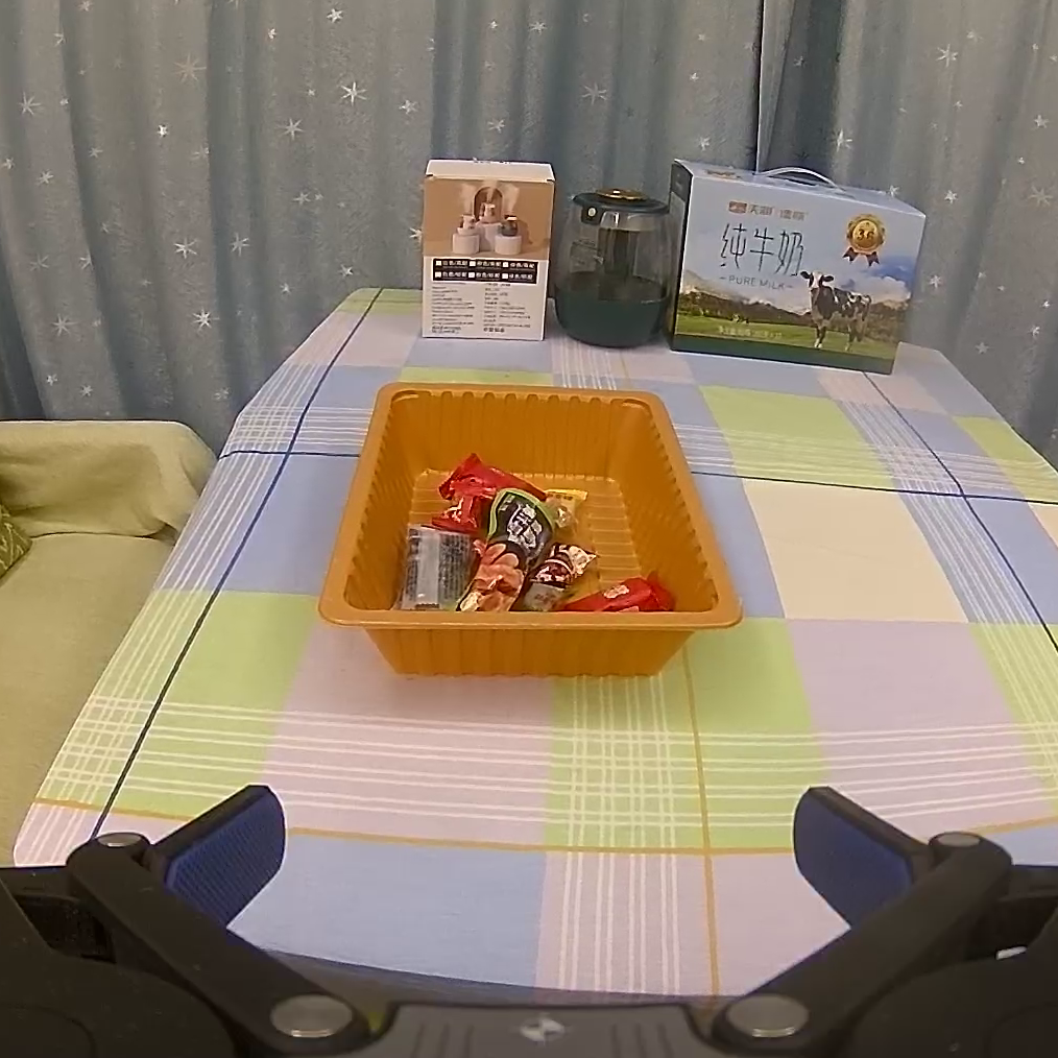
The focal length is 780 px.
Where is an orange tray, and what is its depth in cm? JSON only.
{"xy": [609, 445], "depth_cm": 60.0}
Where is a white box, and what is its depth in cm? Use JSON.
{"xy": [487, 214], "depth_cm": 73.8}
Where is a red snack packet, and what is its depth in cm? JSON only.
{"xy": [470, 487], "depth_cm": 53.9}
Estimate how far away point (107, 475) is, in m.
1.020
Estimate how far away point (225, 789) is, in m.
0.369
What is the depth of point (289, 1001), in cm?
6.1
